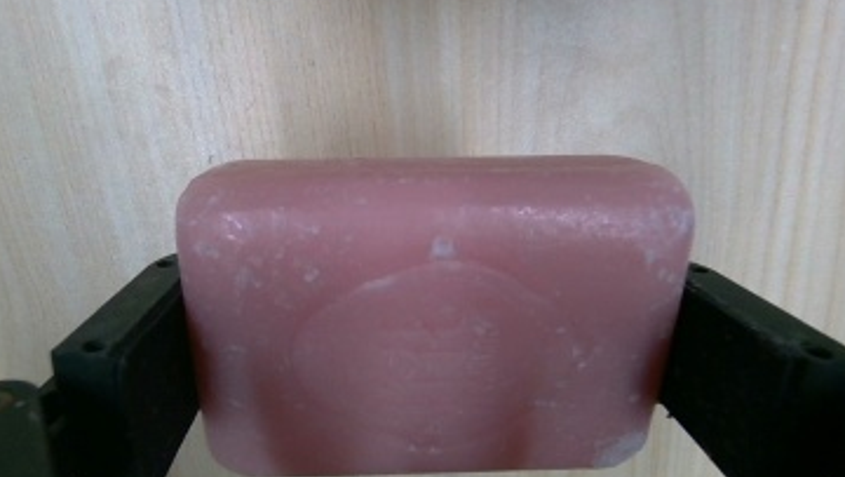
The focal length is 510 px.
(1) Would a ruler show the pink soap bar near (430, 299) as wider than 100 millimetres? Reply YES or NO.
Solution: NO
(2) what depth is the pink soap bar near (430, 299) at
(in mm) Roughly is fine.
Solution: about 74 millimetres
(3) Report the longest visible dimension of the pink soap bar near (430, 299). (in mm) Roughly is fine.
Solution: about 74 millimetres
